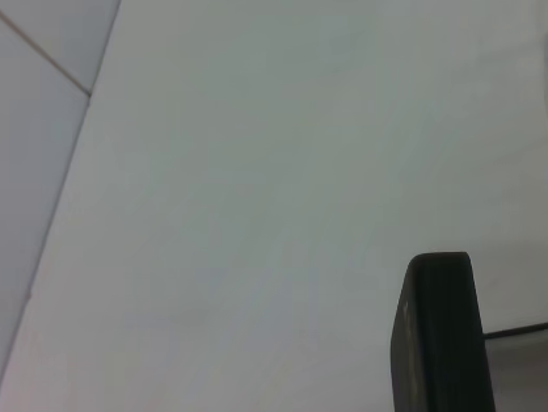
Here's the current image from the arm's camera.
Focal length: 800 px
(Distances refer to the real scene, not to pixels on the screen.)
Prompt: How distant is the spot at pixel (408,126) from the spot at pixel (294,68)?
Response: 8.9 centimeters

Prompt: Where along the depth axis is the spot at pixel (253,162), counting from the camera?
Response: 40.9 centimeters

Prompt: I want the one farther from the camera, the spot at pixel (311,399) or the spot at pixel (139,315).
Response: the spot at pixel (139,315)

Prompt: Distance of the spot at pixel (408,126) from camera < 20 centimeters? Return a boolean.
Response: false

